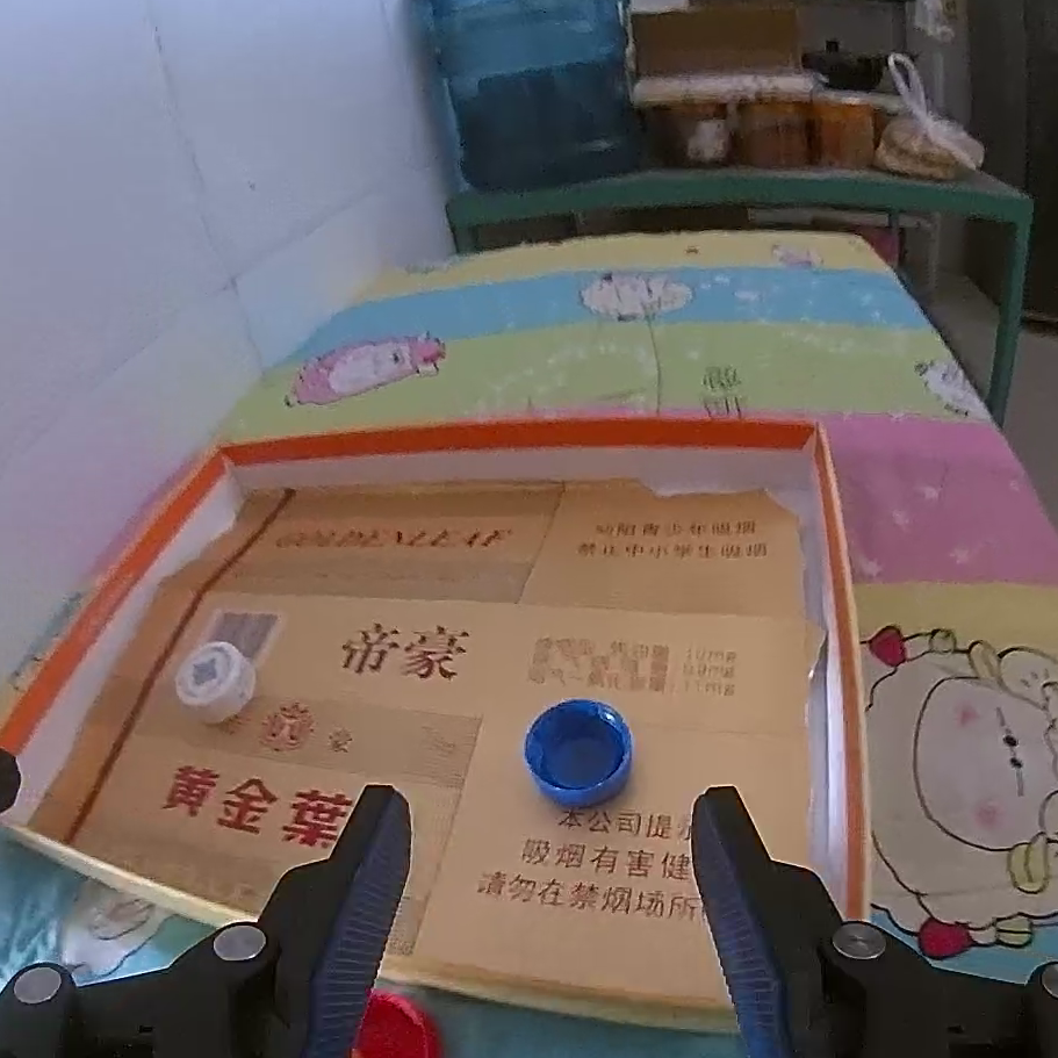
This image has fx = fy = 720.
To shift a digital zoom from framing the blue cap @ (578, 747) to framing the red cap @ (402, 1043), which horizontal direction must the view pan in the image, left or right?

left

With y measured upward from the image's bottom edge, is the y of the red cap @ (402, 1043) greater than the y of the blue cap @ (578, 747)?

no

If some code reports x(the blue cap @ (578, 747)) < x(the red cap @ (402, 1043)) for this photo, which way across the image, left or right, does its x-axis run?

left

